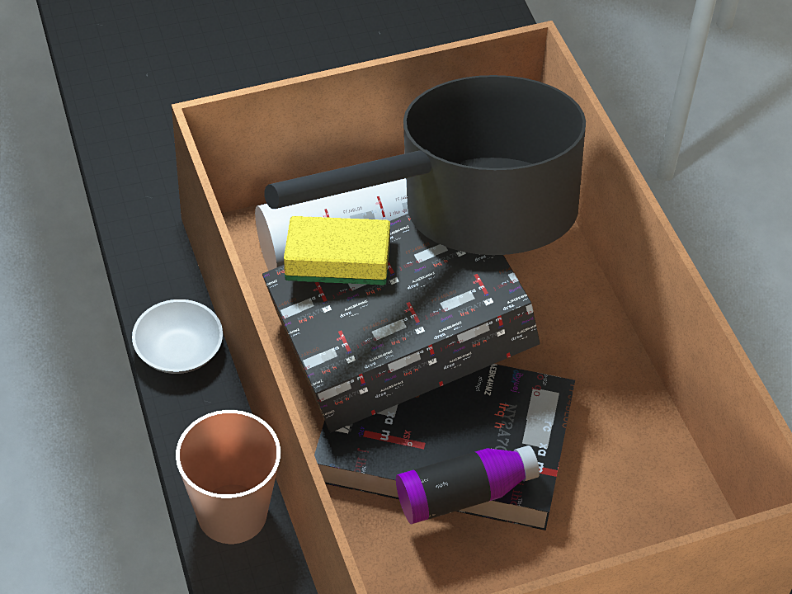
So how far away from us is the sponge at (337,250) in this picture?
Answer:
approximately 1.64 m
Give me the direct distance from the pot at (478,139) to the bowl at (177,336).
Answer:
approximately 0.36 m
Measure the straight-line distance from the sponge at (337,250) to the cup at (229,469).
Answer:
approximately 0.23 m
